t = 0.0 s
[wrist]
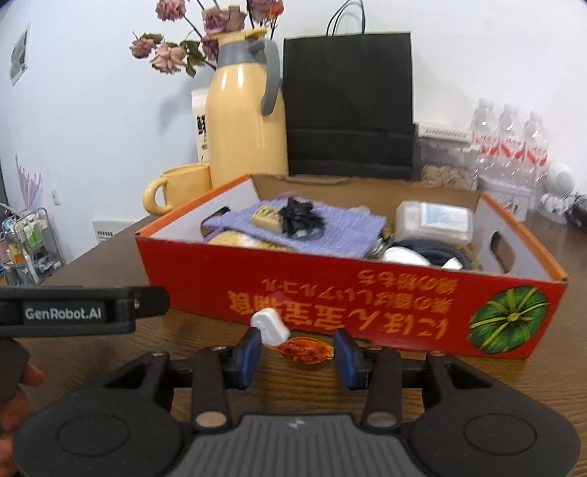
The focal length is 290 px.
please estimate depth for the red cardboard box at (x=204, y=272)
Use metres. 0.20 metres
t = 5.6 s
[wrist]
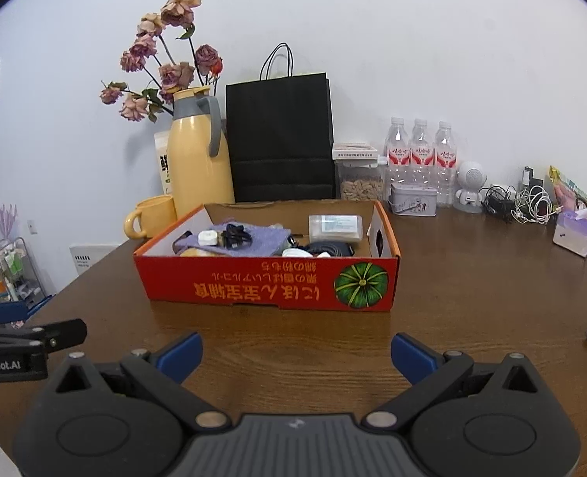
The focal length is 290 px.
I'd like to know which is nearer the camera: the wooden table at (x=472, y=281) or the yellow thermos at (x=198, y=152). the wooden table
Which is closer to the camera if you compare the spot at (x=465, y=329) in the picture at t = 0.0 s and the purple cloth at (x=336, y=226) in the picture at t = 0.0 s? the spot at (x=465, y=329) in the picture at t = 0.0 s
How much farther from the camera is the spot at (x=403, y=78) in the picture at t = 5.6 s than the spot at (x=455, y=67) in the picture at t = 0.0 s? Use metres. 0.16 metres
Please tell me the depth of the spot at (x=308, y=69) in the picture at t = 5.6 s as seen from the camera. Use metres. 0.67 metres
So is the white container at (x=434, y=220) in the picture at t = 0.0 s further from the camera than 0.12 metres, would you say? yep
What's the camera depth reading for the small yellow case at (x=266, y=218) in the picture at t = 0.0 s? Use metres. 0.26 metres
